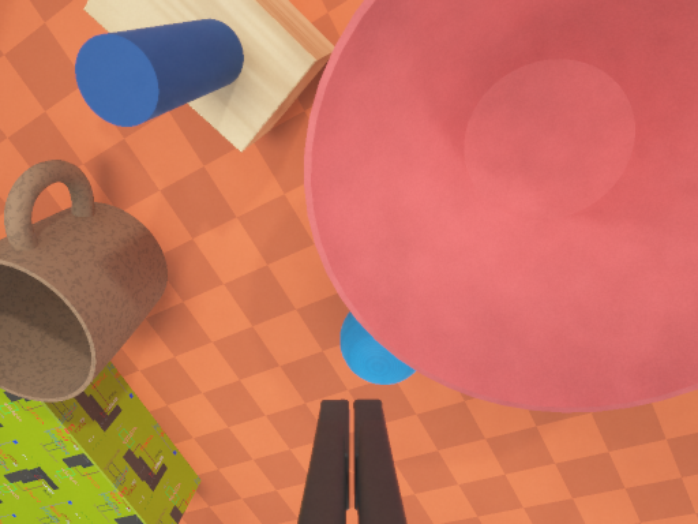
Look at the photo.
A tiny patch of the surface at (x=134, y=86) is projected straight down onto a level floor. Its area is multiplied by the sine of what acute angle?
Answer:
Roughly 90 deg.
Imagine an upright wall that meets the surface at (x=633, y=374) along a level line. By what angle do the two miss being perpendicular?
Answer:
Roughly 60 deg.
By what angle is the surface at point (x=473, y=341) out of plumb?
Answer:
Roughly 36 deg.
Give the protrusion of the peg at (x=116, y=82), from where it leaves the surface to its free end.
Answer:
Roughly 63 mm.
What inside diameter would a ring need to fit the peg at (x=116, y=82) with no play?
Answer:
Roughly 24 mm.
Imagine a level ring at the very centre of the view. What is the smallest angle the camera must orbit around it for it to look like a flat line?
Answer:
Roughly 61 deg.
